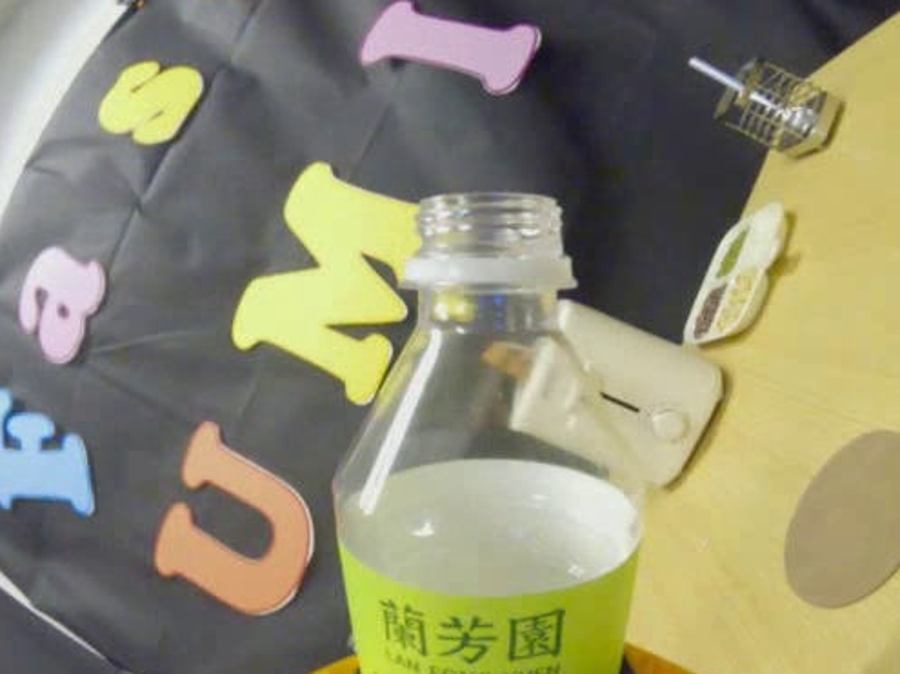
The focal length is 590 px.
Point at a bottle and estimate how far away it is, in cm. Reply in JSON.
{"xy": [490, 485], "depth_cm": 9.4}
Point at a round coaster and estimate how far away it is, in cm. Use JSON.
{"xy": [862, 504], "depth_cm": 27.6}
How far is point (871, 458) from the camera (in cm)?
28.7
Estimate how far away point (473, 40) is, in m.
0.751
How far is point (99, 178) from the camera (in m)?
0.810
